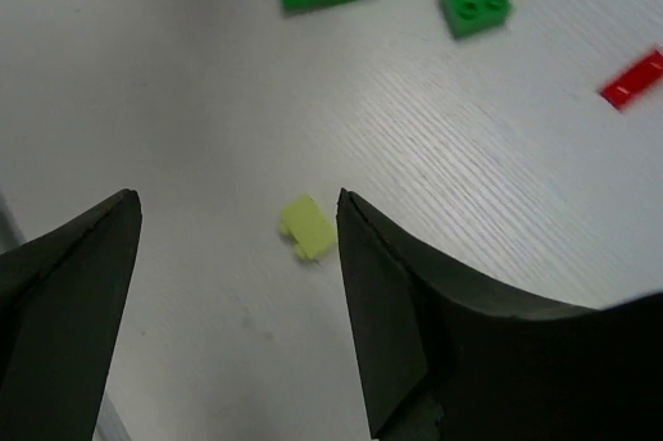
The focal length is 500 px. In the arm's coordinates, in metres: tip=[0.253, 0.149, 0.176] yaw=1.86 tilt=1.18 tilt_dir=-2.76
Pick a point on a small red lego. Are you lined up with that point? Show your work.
Small red lego: at (639, 78)
Spot straight below the gripper: (304, 245)
Error right in the picture ≈ 0.186 m
Error up in the picture ≈ 0.089 m
Picture right, in the arm's axes = (cos(yaw), sin(yaw)) = (cos(1.86), sin(1.86)) = (-0.285, 0.958)
Picture up, in the arm's axes = (-sin(yaw), cos(yaw)) = (-0.958, -0.285)
Move = error right × picture right + error up × picture up = 0.186 × (-0.285, 0.958) + 0.089 × (-0.958, -0.285) = (-0.138, 0.153) m
New position = tip + move = (0.253, 0.149) + (-0.138, 0.153) = (0.115, 0.302) m
Length of the move = √((-0.138)² + 0.153²) = 0.206 m
Lined up (within 0.02 m)? 0.206 ≥ 0.02, so no
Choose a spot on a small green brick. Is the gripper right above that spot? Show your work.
Small green brick: at (477, 5)
Spot straight below the gripper: (304, 245)
Error right in the picture ≈ 0.105 m
Error up in the picture ≈ 0.138 m
Picture right, in the arm's axes = (cos(yaw), sin(yaw)) = (cos(1.86), sin(1.86)) = (-0.285, 0.958)
Picture up, in the arm's axes = (-sin(yaw), cos(yaw)) = (-0.958, -0.285)
Move = error right × picture right + error up × picture up = 0.105 × (-0.285, 0.958) + 0.138 × (-0.958, -0.285) = (-0.162, 0.061) m
New position = tip + move = (0.253, 0.149) + (-0.162, 0.061) = (0.091, 0.210) m
Length of the move = √((-0.162)² + 0.061²) = 0.173 m
Lined up (within 0.02 m)? 0.173 ≥ 0.02, so no
